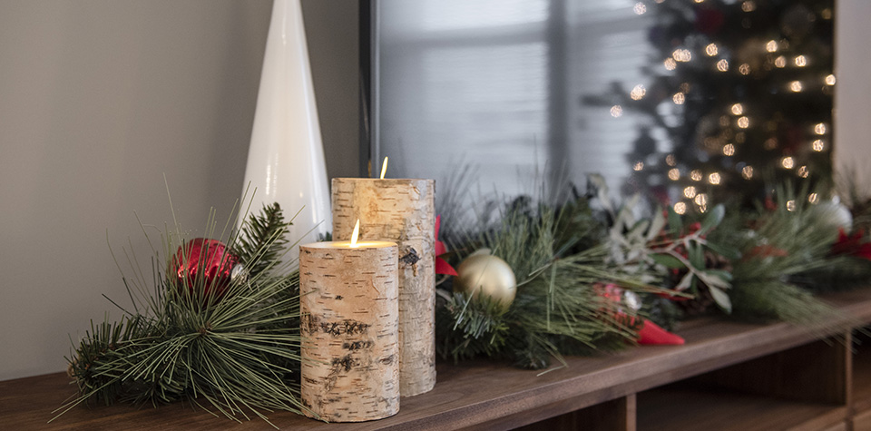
- breadth of the red ornament ball at (203, 267): 5 cm
- the red ornament ball at (203, 267) depth: 77 cm
- the gold ornament ball at (486, 279) span: 6 cm
- direct distance the red ornament ball at (203, 267)–the gold ornament ball at (486, 279): 29 cm
